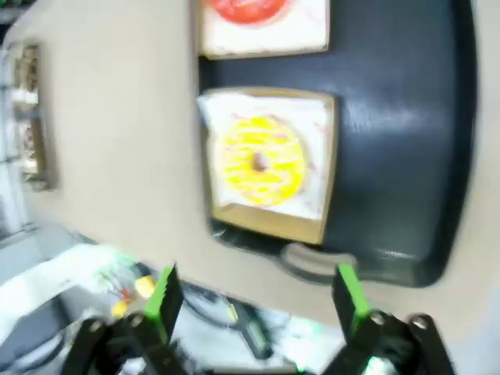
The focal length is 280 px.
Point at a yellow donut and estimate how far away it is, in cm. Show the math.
Pixel: (262, 155)
Opposite edges: (259, 116), (265, 204)
Size in pixels = √((265 − 259)² + (204 − 116)²) = 88 px
Real size ≈ 8.9 cm
Depth = focal length × real size ÷ size in pixels = 280 × 8.9 ÷ 88 = 28.3 cm
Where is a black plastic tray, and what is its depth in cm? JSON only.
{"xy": [398, 66], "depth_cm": 22.0}
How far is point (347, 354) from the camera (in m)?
0.07
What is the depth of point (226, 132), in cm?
28.5
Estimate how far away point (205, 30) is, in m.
0.26
